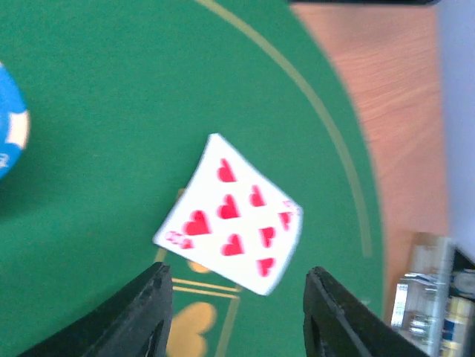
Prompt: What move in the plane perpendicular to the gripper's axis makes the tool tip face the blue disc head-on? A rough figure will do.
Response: Left by 6 cm, then up by 5 cm

